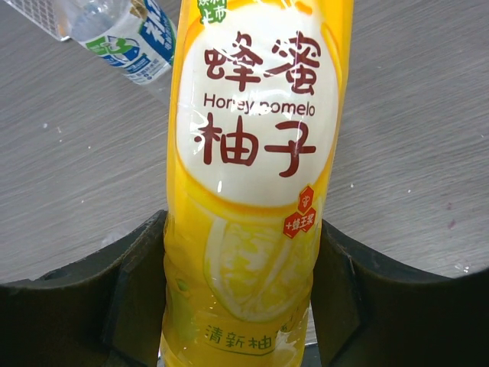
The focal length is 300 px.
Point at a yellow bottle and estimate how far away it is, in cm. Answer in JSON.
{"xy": [260, 66], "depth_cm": 7.9}
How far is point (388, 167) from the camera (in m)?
0.279
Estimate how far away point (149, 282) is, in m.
0.109
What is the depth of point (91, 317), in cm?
6.8
